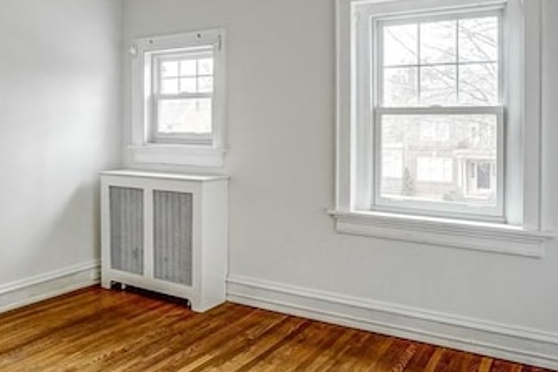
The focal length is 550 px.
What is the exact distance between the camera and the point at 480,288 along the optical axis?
346cm

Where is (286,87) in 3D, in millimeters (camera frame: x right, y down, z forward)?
(42, -709, 3951)

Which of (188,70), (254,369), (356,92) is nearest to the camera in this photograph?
(254,369)

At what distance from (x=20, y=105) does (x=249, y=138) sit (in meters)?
1.70

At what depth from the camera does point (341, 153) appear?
3.78 m

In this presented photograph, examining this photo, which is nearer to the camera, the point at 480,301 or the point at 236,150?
the point at 480,301

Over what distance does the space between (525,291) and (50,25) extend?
11.9 ft

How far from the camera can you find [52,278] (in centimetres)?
414

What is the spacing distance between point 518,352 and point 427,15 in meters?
2.04

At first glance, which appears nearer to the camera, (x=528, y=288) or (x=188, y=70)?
(x=528, y=288)

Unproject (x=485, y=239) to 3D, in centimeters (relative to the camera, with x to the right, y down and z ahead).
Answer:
(116, 30, 341)

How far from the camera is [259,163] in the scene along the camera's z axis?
13.5 ft

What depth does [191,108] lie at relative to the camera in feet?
14.8

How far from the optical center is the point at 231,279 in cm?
427

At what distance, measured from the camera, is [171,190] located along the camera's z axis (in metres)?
4.08

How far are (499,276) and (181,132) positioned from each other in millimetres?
2553

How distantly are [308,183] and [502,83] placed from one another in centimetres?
135

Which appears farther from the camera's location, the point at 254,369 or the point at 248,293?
the point at 248,293

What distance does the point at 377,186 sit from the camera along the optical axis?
3831mm

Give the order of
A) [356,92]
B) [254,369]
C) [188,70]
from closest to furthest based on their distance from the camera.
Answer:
[254,369] → [356,92] → [188,70]

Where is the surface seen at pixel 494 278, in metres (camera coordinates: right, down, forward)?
(1.21, 0.52, 3.42)

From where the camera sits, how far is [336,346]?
3.50m

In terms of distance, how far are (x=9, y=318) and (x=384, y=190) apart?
8.84ft
